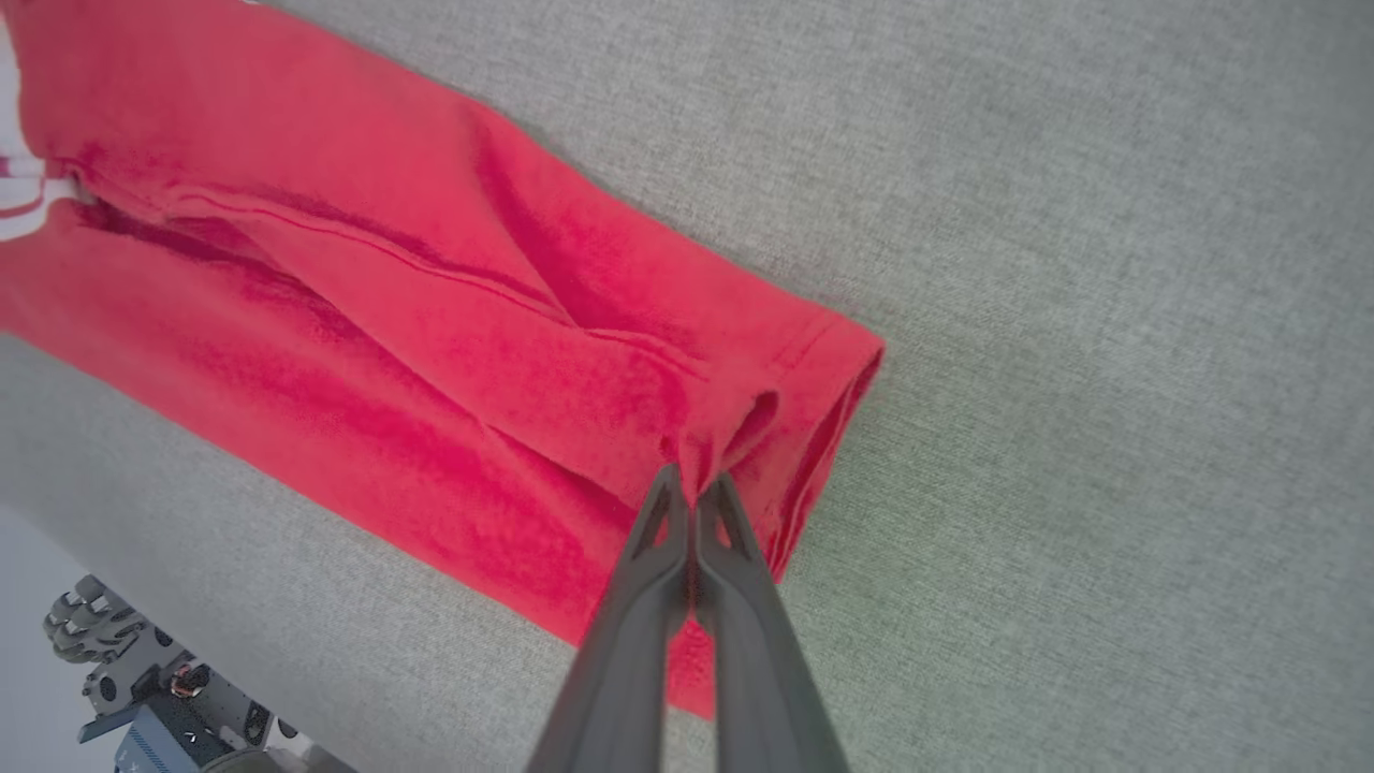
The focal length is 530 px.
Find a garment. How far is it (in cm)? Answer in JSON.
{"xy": [429, 354], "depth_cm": 15.3}
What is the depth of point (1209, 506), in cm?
13.1
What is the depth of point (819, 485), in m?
0.14
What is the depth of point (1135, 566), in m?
0.14
